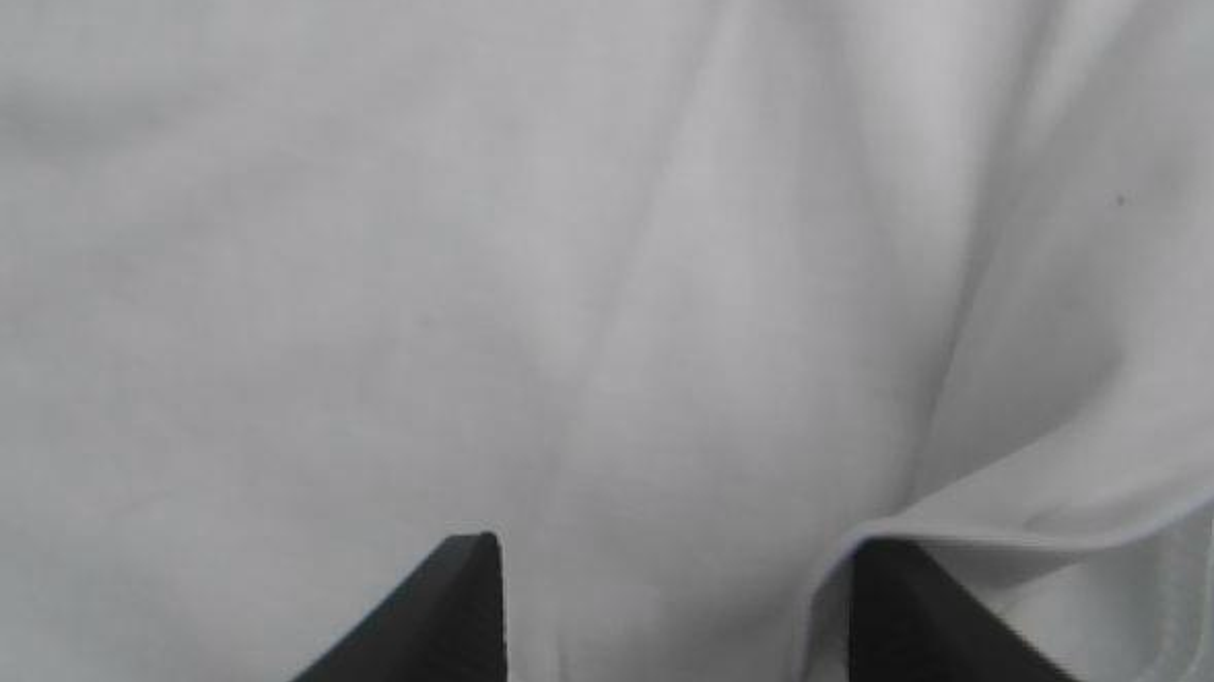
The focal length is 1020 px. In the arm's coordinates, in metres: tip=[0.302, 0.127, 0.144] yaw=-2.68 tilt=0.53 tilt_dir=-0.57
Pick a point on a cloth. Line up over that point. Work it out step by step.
Cloth: pixel (656, 237)
Spot straight below the gripper: (757, 553)
Gap right in the picture ~ -0.019 m
Gap up in the picture ~ 0.056 m
Picture right, in the arm's axes = (cos(yaw), sin(yaw)) = (cos(-2.68), sin(-2.68)) = (-0.895, -0.445)
Picture up, in the arm's axes = (-sin(yaw), cos(yaw)) = (0.445, -0.895)
Move = gap right * picture right + gap up * picture up = -0.019 * (-0.895, -0.445) + 0.056 * (0.445, -0.895) = (0.042, -0.042) m
Goal = tip + move = (0.302, 0.127) + (0.042, -0.042) = (0.344, 0.085) m
Length of the move = sqrt(0.042**2 + (-0.042)**2) = 0.059 m
Lined up before moving (within 0.02 m)? 0.059 >= 0.02, so no
